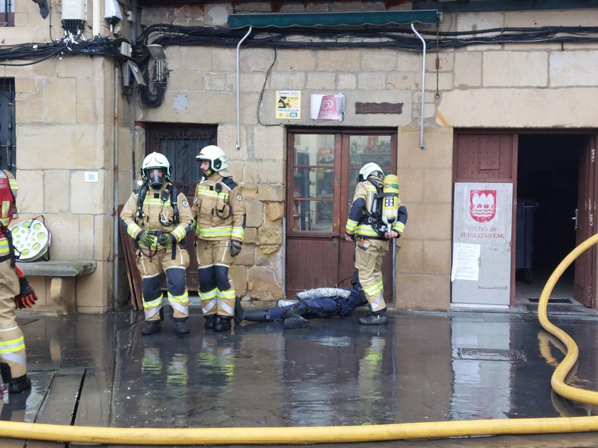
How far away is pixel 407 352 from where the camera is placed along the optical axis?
6.81 m

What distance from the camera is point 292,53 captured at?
346 inches

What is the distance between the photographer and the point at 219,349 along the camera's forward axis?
687 centimetres

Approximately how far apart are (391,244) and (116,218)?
360cm

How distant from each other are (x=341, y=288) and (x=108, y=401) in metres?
3.92

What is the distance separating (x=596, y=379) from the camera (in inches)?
234

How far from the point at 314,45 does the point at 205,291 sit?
3472mm

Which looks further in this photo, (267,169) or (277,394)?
(267,169)

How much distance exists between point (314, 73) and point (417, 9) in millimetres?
1528

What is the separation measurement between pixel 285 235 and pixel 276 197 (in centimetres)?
54

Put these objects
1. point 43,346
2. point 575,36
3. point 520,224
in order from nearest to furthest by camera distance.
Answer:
point 43,346 < point 575,36 < point 520,224

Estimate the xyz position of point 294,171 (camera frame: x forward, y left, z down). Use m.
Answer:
(9.13, 0.06, -0.71)

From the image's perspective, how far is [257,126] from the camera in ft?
29.1

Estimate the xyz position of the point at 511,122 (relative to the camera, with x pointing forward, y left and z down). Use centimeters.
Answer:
(847, -268, -128)

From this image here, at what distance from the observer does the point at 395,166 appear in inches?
351

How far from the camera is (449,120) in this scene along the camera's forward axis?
8539mm

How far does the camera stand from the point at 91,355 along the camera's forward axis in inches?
264

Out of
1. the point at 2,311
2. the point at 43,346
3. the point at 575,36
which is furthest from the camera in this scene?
the point at 575,36

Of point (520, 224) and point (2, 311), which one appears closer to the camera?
point (2, 311)

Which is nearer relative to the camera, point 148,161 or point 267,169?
point 148,161

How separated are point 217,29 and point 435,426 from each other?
615 cm

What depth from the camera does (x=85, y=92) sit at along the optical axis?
834 cm

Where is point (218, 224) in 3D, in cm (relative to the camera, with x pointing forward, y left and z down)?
(765, 91, 1)
